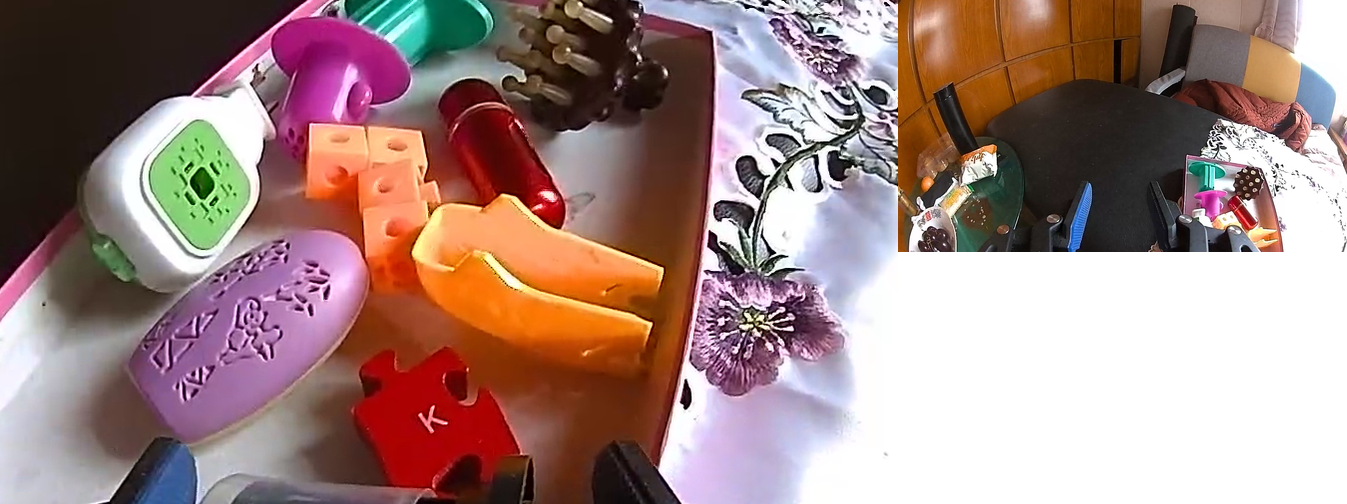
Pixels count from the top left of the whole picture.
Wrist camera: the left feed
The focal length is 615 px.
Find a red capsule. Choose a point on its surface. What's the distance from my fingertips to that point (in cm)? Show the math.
Where the fingertips would meet: at (397, 446), depth ≈ 12.9 cm
Red capsule: at (497, 156), depth ≈ 19.6 cm
Ahead = object depth - fingertip depth = 19.6 - 12.9 = 6.7 cm
Right of the fingertips ≈ 3.3 cm
Down from the fingertips ≈ -7.7 cm
Total distance = sqrt(ahead^2 + right^2 + down^2) = sqrt(6.7^2 + 3.3^2 + (-7.7)^2) = 10.7 cm
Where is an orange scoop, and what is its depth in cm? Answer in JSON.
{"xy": [537, 280], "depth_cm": 16.1}
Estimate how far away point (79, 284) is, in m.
0.194
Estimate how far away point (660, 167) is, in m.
0.215
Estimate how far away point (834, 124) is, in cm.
24.0
